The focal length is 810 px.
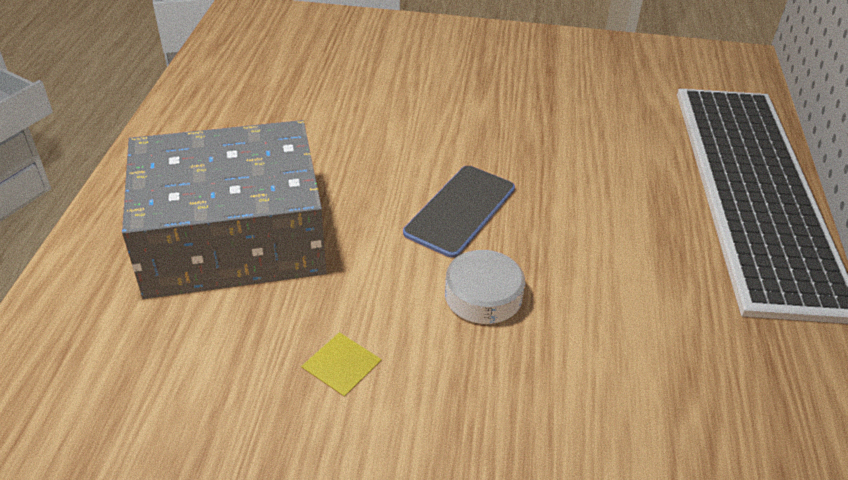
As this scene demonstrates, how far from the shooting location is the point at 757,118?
1128 millimetres

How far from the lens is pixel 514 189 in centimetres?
102.0

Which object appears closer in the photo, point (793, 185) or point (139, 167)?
point (139, 167)

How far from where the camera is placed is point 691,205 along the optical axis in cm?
101.3

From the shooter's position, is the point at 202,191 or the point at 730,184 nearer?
the point at 202,191

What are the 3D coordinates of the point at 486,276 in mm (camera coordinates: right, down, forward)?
(67, 39, 864)

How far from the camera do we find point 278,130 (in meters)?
0.936

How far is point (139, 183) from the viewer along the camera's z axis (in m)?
0.860

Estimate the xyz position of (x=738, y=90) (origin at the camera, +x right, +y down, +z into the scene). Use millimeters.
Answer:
(470, -224, 1210)

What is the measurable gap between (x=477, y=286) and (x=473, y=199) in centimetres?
17.5

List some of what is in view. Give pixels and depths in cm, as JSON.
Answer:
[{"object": "tile", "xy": [341, 364], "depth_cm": 81.4}, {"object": "box", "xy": [222, 209], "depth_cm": 83.3}]

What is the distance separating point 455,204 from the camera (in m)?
0.989

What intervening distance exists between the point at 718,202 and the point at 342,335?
19.52 inches

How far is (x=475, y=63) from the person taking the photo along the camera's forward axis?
1.244 metres

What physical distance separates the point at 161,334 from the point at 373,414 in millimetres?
242

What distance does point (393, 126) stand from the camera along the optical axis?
1.118 meters

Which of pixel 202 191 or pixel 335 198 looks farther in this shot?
pixel 335 198

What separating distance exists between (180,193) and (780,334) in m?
0.653
